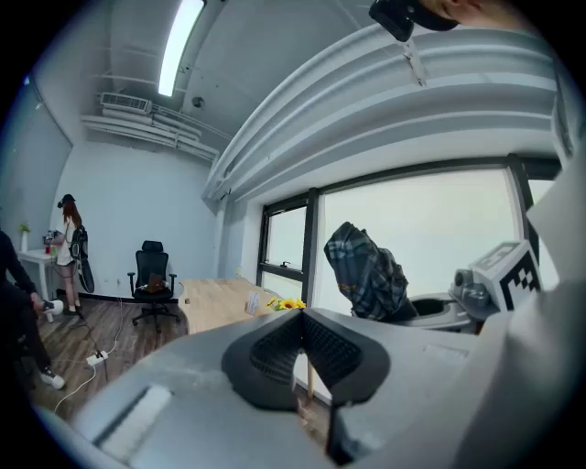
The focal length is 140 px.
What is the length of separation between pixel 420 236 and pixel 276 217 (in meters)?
1.57

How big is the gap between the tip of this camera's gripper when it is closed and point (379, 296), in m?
0.08

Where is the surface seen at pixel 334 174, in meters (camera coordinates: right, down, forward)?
(0.324, -0.501, 1.045)

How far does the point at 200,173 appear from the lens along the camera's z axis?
221.1 centimetres

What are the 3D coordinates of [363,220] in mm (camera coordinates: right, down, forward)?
(555, -127, 1037)

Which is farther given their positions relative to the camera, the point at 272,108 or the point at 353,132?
the point at 353,132

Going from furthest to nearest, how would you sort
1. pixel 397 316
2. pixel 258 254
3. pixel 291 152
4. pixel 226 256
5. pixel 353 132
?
pixel 226 256, pixel 258 254, pixel 291 152, pixel 353 132, pixel 397 316

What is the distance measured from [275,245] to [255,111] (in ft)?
4.71

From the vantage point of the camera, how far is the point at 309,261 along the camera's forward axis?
1224 millimetres

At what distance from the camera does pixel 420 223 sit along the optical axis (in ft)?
2.44

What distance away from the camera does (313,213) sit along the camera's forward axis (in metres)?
1.26

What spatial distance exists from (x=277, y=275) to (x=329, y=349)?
158.4cm

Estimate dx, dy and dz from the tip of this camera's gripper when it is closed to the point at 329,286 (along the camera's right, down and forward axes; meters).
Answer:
(0.300, 0.397, 1.066)

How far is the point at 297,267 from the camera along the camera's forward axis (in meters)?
1.46

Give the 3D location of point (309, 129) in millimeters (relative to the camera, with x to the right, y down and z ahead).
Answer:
(111, -829, 915)

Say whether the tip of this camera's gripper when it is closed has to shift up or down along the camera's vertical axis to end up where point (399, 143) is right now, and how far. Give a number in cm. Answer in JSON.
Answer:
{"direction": "up", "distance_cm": 58.8}

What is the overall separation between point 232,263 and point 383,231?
6.337 feet

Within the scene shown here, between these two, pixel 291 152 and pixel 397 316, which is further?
pixel 291 152

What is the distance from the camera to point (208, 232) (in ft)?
7.64

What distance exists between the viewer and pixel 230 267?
197.3 centimetres

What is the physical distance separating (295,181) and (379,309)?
4.071ft

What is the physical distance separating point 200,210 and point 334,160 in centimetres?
242.3

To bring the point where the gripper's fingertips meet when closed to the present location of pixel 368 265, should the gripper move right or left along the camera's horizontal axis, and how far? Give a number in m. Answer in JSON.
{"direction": "right", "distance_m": 0.068}

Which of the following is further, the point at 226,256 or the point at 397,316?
the point at 226,256

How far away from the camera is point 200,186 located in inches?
87.09

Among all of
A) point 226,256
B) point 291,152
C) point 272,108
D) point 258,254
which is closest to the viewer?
point 272,108

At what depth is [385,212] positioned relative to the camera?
0.92 m
